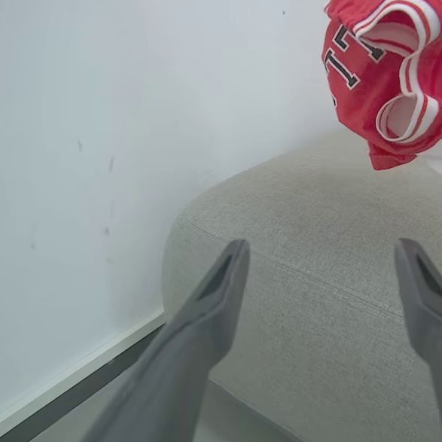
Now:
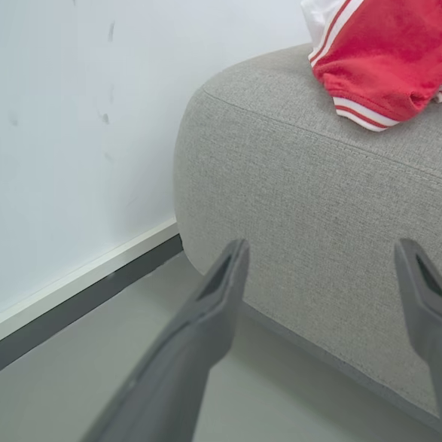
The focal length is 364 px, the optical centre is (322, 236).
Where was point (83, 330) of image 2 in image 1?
[85, 411]
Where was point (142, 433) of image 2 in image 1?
on the gripper
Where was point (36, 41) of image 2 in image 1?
[52, 186]
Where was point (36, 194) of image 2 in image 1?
[49, 301]
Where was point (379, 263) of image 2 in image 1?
[316, 363]
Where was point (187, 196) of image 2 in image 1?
[171, 300]
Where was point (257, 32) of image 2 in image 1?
[237, 144]
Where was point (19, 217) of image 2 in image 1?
[35, 320]
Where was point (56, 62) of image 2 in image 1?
[67, 199]
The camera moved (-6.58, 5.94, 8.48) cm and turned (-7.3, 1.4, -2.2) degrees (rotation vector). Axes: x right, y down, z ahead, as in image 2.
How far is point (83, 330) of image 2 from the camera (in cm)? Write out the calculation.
Same point in image 1: (85, 411)
Lens distortion: too large to triangulate
Depth ~ 47.7 cm
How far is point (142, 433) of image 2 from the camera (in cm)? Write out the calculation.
Same point in image 1: it moves with the camera, so can't triangulate
Depth ~ 5.9 cm
